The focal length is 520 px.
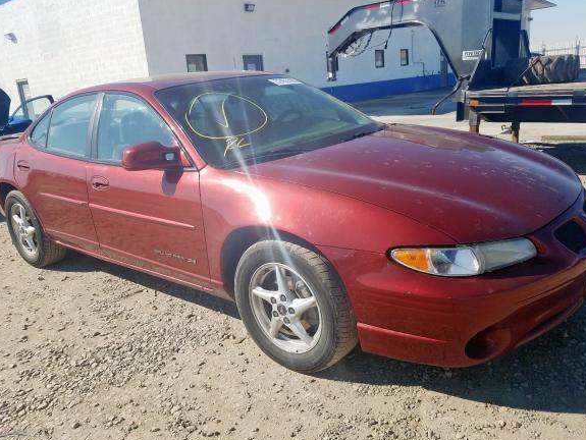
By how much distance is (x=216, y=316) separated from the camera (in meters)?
3.41

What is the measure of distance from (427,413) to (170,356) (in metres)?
1.47

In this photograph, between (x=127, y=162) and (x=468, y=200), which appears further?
(x=127, y=162)

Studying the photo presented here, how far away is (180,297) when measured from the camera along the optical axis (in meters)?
3.72

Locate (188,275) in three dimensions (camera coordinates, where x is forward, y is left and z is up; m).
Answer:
(3.13, 0.64, -0.34)

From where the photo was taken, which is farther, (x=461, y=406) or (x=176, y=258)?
(x=176, y=258)

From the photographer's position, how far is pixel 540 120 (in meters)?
6.26

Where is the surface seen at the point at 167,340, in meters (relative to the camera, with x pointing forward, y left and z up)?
(3.16, 0.77, -0.74)

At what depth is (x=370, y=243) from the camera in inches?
88.4

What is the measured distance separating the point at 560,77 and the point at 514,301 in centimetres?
614

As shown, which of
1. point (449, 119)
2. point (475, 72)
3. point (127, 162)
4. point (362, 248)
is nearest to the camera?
point (362, 248)

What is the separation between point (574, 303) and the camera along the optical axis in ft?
7.98

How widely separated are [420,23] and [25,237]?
6704 millimetres

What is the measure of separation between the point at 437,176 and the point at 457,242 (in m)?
0.52

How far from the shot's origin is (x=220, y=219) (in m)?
2.77

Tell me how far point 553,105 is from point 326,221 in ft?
16.0

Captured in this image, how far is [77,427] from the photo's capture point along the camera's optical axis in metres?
2.45

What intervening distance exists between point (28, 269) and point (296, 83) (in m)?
2.98

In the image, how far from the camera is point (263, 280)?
2.71m

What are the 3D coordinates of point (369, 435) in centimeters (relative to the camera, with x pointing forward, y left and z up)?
(221, -33, -93)

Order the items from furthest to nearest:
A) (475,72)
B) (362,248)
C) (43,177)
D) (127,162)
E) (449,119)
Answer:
(449,119), (475,72), (43,177), (127,162), (362,248)

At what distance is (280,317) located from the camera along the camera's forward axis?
2.66 m
